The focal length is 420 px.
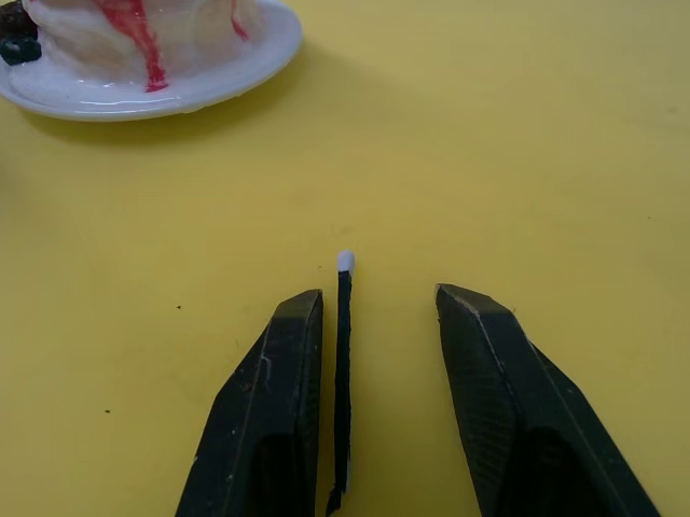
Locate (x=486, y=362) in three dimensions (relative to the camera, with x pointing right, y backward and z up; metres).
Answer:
(0.024, -0.071, -0.018)

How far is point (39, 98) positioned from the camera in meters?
0.14

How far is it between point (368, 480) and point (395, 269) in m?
0.05

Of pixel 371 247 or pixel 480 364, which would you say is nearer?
pixel 480 364

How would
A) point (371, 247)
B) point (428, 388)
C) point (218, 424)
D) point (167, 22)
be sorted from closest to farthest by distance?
point (218, 424), point (428, 388), point (371, 247), point (167, 22)

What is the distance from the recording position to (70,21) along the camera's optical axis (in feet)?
0.45

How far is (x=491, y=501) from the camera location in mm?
68

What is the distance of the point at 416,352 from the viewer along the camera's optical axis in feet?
0.31

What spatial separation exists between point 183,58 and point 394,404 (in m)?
0.13

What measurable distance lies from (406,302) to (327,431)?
0.04 metres

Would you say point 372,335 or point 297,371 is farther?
point 372,335

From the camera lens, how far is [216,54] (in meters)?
0.15

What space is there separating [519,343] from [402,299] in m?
0.03

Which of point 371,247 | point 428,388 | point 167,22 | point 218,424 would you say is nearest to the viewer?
point 218,424

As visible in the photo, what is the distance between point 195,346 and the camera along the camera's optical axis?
94 millimetres

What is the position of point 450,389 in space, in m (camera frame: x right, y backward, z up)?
(0.022, -0.089, -0.028)

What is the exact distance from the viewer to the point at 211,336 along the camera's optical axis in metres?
0.10

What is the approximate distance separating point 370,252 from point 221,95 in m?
0.08

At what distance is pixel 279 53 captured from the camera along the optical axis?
162mm

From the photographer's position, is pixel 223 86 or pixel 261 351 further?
pixel 223 86

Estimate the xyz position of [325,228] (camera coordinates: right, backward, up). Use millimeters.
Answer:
(-5, -117, 8)

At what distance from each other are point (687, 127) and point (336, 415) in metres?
0.16

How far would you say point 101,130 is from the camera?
150 millimetres
